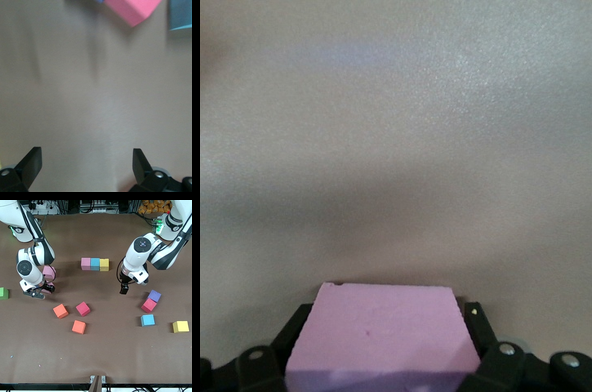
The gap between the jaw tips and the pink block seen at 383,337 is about 2in.
